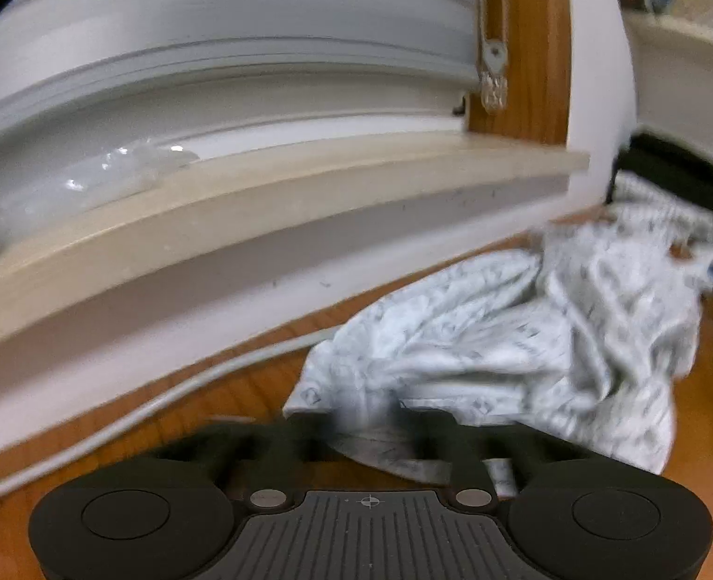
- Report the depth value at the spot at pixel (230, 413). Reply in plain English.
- The spot at pixel (230, 413) sits 0.178 m from the camera.
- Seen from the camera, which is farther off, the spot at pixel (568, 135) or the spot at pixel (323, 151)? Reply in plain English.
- Given the spot at pixel (568, 135) and the spot at pixel (323, 151), the farther one from the lens is the spot at pixel (568, 135).
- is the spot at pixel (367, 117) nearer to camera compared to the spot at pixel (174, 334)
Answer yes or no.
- no
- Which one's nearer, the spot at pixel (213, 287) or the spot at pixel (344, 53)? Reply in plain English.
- In this photo, of the spot at pixel (213, 287) and the spot at pixel (344, 53), the one closer to the camera is the spot at pixel (213, 287).
